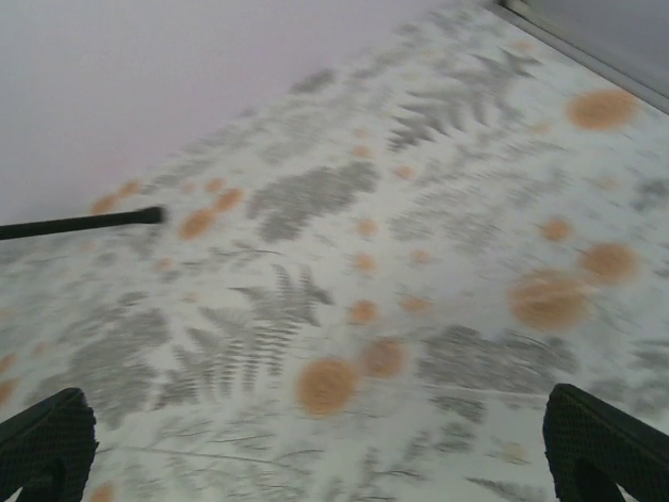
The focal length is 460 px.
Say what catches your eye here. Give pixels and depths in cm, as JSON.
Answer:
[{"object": "tripod leg", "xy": [20, 230], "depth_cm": 39.5}]

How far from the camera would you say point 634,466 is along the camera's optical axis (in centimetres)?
7.1

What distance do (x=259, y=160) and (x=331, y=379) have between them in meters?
0.272

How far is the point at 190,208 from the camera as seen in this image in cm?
47.9

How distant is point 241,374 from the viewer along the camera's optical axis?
323 mm

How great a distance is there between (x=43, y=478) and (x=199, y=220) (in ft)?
1.299

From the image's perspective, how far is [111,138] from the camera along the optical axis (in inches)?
21.03

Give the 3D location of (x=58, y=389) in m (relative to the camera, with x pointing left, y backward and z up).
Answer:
(0.240, -0.382, -0.120)

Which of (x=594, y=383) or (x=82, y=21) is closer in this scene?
(x=594, y=383)

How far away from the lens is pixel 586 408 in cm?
8.3

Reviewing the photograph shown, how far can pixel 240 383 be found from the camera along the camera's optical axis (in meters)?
0.320

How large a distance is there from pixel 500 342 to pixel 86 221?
0.384 m

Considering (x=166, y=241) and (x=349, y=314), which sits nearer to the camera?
(x=349, y=314)

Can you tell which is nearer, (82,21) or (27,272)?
(82,21)

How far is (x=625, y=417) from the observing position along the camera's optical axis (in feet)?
0.258

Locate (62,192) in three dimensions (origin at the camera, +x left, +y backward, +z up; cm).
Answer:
(34.6, -56.2, 7.4)

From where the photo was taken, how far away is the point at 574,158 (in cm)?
33.5

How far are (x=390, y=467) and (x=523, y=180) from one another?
0.719 ft
